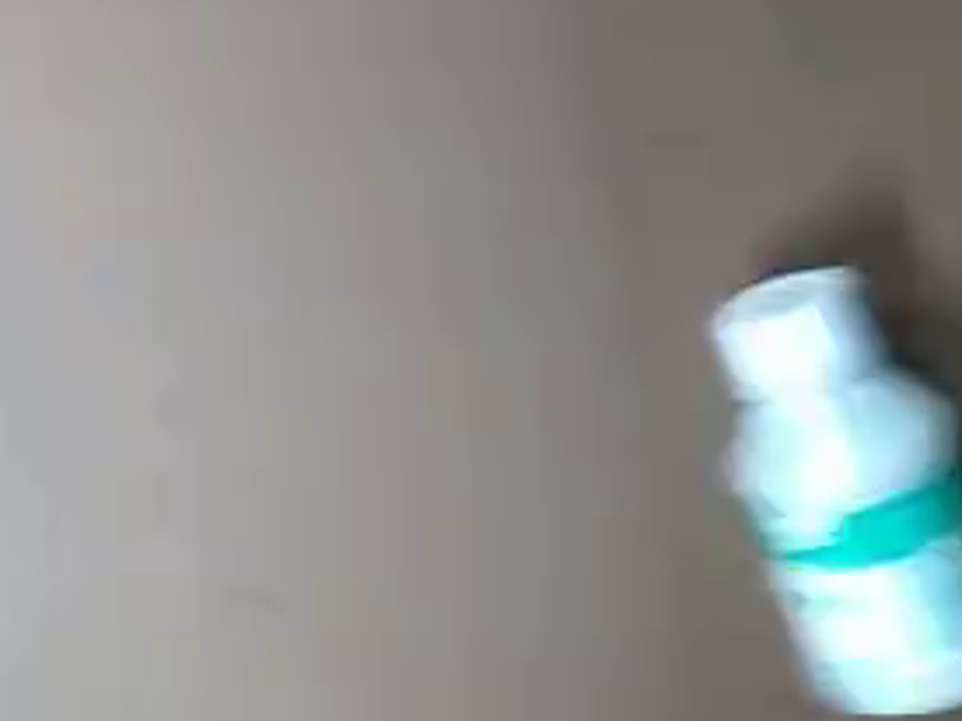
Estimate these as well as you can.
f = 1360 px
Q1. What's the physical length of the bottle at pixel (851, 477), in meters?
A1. about 0.106 m

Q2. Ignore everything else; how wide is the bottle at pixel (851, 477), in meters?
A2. about 0.046 m

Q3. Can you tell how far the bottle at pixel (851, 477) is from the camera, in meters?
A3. about 0.300 m

